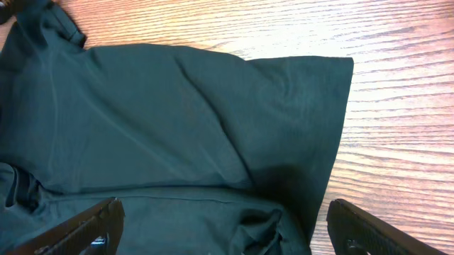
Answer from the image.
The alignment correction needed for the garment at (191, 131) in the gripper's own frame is 43 mm left and 57 mm down.
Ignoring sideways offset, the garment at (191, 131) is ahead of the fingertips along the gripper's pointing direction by 193 mm.
